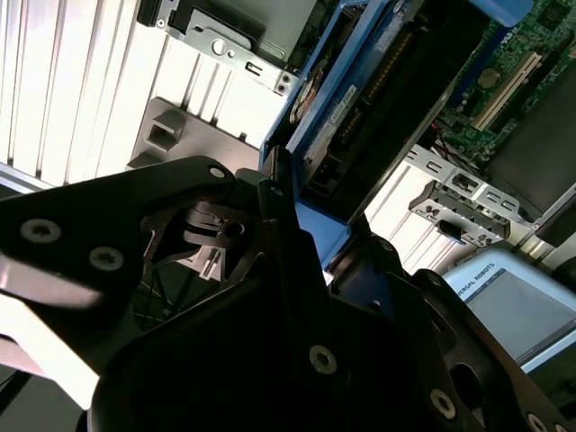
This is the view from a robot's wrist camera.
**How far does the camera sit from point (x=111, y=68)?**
Approx. 417 mm

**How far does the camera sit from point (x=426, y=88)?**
Approx. 120 mm

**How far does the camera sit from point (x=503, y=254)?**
Approx. 458 mm

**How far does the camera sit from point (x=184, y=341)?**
Approx. 66 mm

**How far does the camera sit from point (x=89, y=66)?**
Approx. 418 mm

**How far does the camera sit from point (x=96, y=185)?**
Approx. 83 mm

